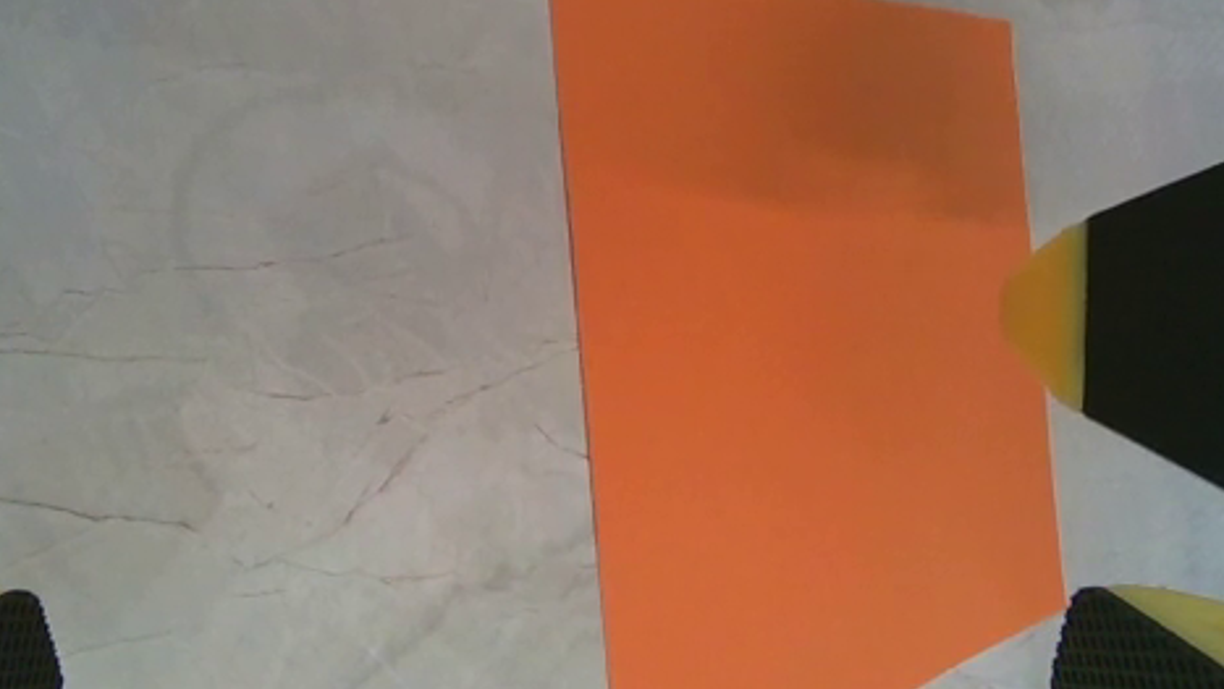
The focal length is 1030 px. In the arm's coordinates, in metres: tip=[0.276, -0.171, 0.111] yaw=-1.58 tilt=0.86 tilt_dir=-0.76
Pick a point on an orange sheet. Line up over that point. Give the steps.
Orange sheet: pixel (795, 168)
Where the gripper would land: (185, 534)
Error right in the image ≈ 0.151 m
Error up in the image ≈ 0.078 m
Image right, in the arm's axes = (cos(yaw), sin(yaw)) = (cos(-1.58), sin(-1.58)) = (-0.009, -1.000)
Image up, in the arm's axes = (-sin(yaw), cos(yaw)) = (1.000, -0.009)
Move = error right · image right + error up · image up = 0.151 · (-0.009, -1.000) + 0.078 · (1.000, -0.009) = (0.077, -0.152) m
New position = tip + move = (0.276, -0.171) + (0.077, -0.152) = (0.353, -0.323) m
Length of the move = √(0.077² + (-0.152)²) = 0.170 m
Lined up already (within 0.02 m)? 0.170 ≥ 0.02, so no
